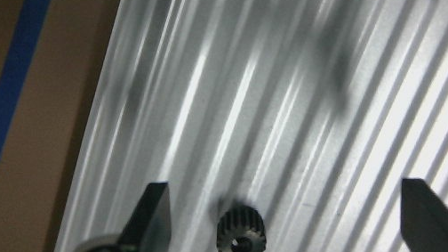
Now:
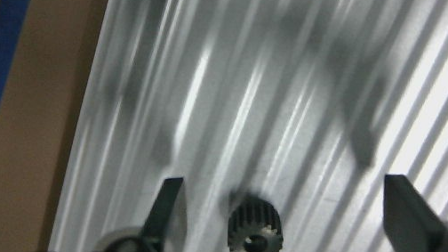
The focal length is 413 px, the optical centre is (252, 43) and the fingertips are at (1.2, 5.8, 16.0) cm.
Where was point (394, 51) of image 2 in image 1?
[360, 69]
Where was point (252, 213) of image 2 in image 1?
[238, 217]
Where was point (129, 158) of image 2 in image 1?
[129, 165]
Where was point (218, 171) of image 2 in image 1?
[207, 180]
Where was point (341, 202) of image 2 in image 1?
[318, 207]
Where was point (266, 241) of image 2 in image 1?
[251, 243]
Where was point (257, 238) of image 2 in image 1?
[243, 240]
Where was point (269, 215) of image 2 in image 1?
[253, 218]
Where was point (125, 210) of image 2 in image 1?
[123, 216]
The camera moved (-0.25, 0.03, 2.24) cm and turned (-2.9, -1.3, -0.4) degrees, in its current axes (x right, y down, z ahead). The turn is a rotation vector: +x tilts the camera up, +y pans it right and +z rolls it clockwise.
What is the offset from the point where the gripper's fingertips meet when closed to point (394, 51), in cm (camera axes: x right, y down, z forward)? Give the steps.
Match in image 1: (360, 69)
Lens distortion: small
Corrected for the turn = (360, 69) rotated by (2.9, 1.3, 0.4) degrees = (370, 49)
Parallax in x = 370 - 394 = -24 px
Pixels from centre = 370 - 252 = 118 px
Depth = (focal length × move right - pixels from centre × move ahead) / parallax = (413 × (-0.25) - 118 × 2.24) / (-24) = (-103.25 - 264.32) / (-24) = -367.57 / (-24) = 15.3 cm
Right of the camera = (x - centre x) × depth / focal length = (394 - 252) × 15.3 / 413 = 5.3 cm
Down from the camera = (y - centre y) × depth / focal length = (51 - 43) × 15.3 / 413 = 0.3 cm
Offset = (right, down, depth) - fingertips = (5.3, 0.3, 15.3) - (1.2, 5.8, 16.0) = (4.1, -5.5, -0.7) cm
Between the fingers? no
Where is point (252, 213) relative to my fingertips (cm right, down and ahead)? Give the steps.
Match in image 1: (238, 217)
Lens distortion: small
Corrected for the turn = (238, 217) rotated by (2.9, 1.3, 0.4) degrees = (246, 193)
Parallax in y = 193 - 213 = -20 px
Pixels from centre = 193 - 43 = 150 px
Depth = (focal length × move down - pixels from centre × move ahead) / parallax = (413 × 0.03 - 150 × 2.24) / (-20) = (12.39 - 336) / (-20) = -323.61 / (-20) = 16.2 cm
Right of the camera = (x - centre x) × depth / focal length = (252 - 252) × 16.2 / 413 = 0.0 cm
Down from the camera = (y - centre y) × depth / focal length = (213 - 43) × 16.2 / 413 = 6.7 cm
Offset = (right, down, depth) - fingertips = (0.0, 6.7, 16.2) - (1.2, 5.8, 16.0) = (-1.2, 0.9, 0.2) cm
Between the fingers? yes
